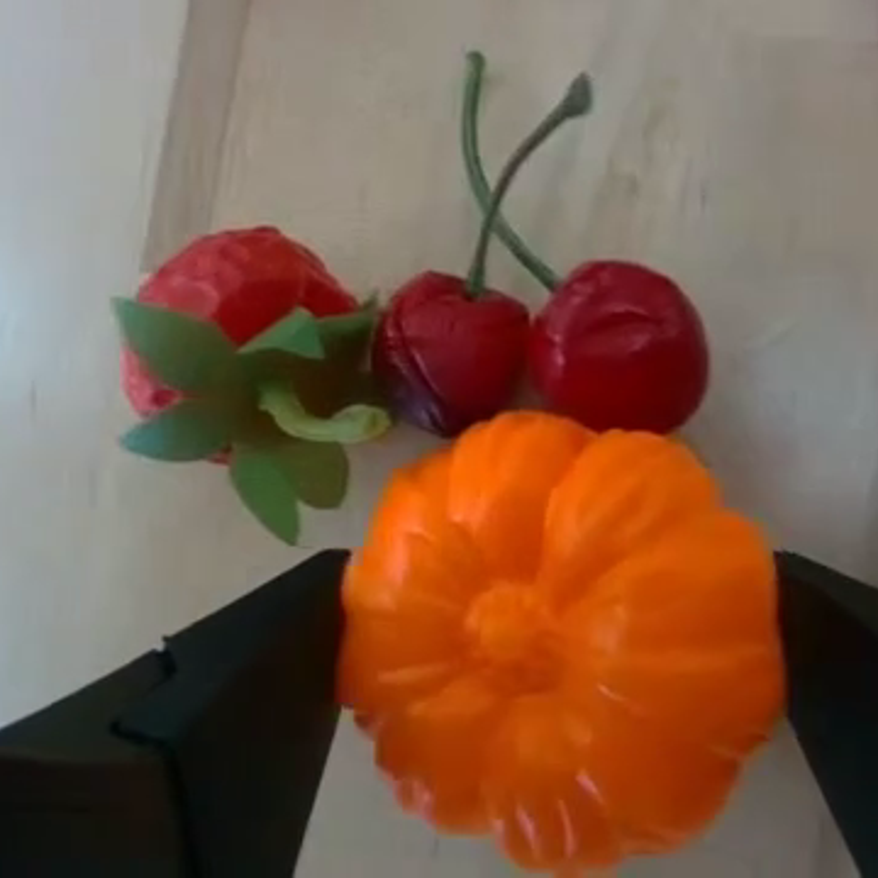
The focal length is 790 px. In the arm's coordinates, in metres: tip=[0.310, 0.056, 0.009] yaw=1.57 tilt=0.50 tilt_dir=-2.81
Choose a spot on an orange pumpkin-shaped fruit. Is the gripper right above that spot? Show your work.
Orange pumpkin-shaped fruit: pixel (564, 657)
Spot straight below the gripper: (560, 584)
Error right in the image ≈ 0.002 m
Error up in the image ≈ -0.007 m
Image right, in the arm's axes = (cos(yaw), sin(yaw)) = (cos(1.57), sin(1.57)) = (0.001, 1.000)
Image up, in the arm's axes = (-sin(yaw), cos(yaw)) = (-1.000, 0.001)
Move = error right × image right + error up × image up = 0.002 × (0.001, 1.000) + (-0.007) × (-1.000, 0.001) = (0.007, 0.002) m
New position = tip + move = (0.310, 0.056) + (0.007, 0.002) = (0.317, 0.058) m
Distance to move = √(0.007² + 0.002²) = 0.007 m
Lined up (within 0.02 m)? 0.007 < 0.02, so yes
